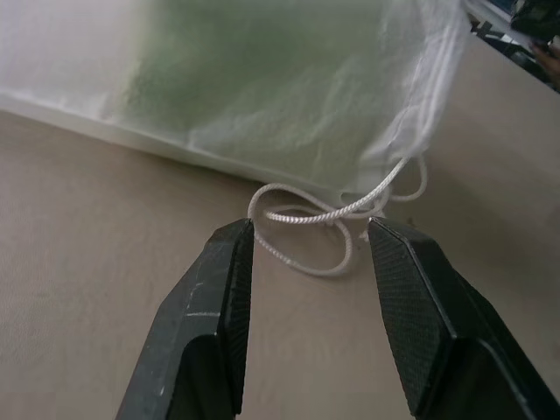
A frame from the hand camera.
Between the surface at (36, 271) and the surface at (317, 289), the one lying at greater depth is the surface at (317, 289).
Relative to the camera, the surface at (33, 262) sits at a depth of 123 millimeters.
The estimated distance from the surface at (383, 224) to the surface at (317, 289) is 71 millimeters.
